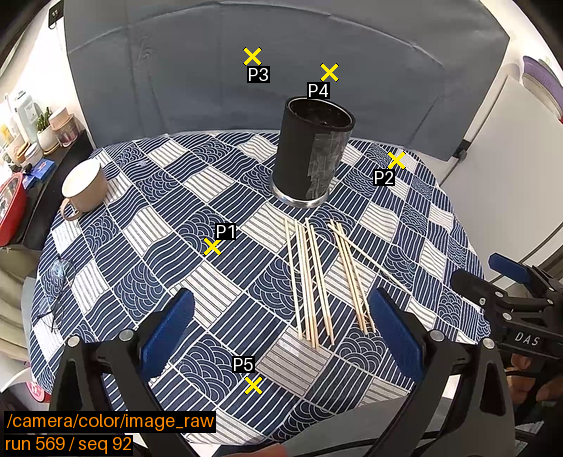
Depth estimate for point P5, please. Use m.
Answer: It's about 0.216 m away.
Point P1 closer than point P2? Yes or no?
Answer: Yes.
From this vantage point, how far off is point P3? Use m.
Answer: Roughly 0.332 m.
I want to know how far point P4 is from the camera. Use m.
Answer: Roughly 0.376 m from the viewpoint.
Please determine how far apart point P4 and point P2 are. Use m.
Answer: Somewhere around 0.309 m.
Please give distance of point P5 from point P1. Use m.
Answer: The distance is about 0.208 m.
